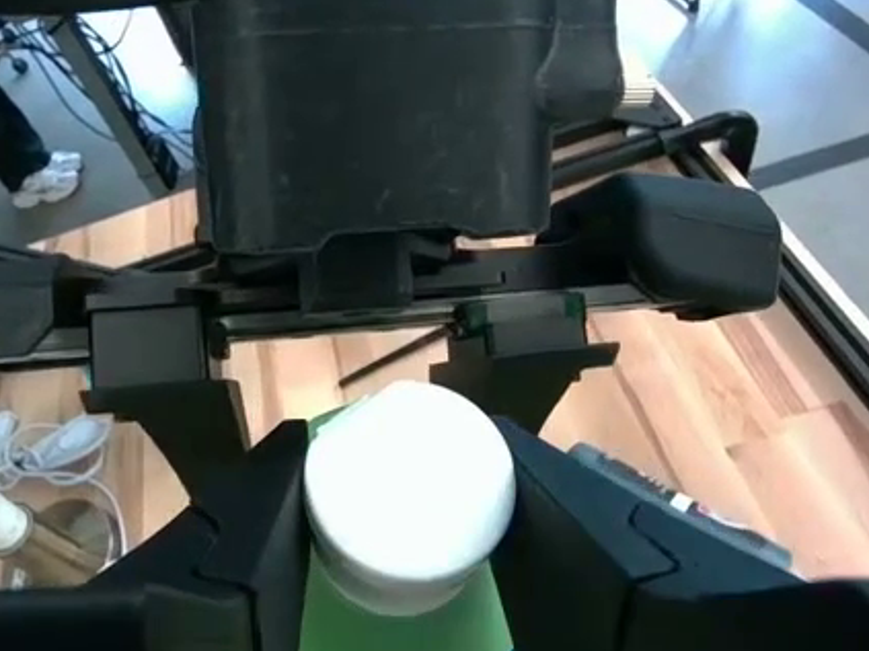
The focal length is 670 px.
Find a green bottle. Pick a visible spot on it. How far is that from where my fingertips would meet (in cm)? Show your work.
Where the fingertips would meet: at (410, 452), depth ≈ 10.9 cm
Green bottle: at (411, 465), depth ≈ 8.6 cm
Ahead = object depth - fingertip depth = 8.6 - 10.9 = -2.3 cm
Right of the fingertips ≈ -0.2 cm
Down from the fingertips ≈ -0.2 cm
Straight-line distance = sqrt(ahead^2 + right^2 + down^2) = sqrt((-2.3)^2 + (-0.2)^2 + (-0.2)^2) = 2.3 cm
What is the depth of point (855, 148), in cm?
162.5
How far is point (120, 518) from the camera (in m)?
0.552
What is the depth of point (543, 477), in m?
0.083
